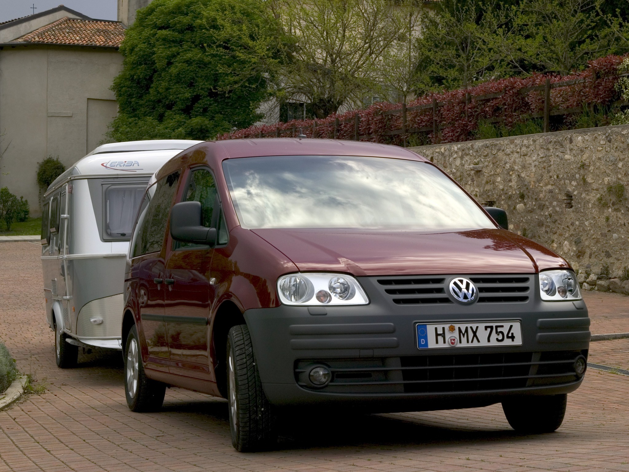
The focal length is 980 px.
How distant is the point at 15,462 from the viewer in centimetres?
590

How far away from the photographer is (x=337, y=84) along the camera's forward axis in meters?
40.2

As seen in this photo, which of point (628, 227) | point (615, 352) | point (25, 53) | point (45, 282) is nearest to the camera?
point (615, 352)

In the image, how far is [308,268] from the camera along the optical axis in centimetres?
511

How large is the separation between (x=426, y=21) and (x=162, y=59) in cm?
1708

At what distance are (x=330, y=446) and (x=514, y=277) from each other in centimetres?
149

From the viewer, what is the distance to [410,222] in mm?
6152

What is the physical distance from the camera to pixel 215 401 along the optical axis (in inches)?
341

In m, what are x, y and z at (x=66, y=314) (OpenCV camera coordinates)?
(-2.83, 0.90, 11.16)

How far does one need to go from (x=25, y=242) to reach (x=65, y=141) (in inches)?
625

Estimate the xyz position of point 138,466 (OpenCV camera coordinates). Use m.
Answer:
(-1.00, 1.30, 5.53)

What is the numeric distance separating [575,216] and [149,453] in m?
13.8

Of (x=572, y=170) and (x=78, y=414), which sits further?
(x=572, y=170)

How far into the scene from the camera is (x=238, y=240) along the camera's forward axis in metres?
5.62

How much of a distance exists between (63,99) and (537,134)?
43.5 meters

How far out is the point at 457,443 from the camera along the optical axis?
5746 mm

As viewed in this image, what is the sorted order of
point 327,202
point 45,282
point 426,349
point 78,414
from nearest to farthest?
point 426,349 < point 327,202 < point 78,414 < point 45,282

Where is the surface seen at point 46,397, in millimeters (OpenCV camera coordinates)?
(-2487, 1499, 9062)

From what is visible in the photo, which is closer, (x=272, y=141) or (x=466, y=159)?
(x=272, y=141)

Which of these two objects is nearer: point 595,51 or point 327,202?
point 327,202

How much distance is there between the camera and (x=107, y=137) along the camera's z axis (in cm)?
5688

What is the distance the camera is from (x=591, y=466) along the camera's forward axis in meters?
4.61

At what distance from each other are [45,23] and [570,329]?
61.8 meters
